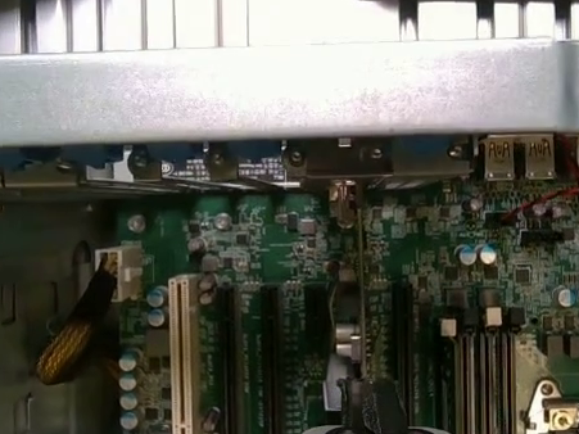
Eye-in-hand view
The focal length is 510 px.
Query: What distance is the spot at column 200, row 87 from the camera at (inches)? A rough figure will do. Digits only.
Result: 4
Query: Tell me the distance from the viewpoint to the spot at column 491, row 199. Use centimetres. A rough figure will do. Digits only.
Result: 23
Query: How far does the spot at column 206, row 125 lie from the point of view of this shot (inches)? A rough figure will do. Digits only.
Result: 4
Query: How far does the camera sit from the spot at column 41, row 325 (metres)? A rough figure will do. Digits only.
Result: 0.21
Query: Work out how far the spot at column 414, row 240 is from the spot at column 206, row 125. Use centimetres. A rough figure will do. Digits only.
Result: 17
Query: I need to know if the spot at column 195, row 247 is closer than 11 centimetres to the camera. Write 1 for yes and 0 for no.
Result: 0
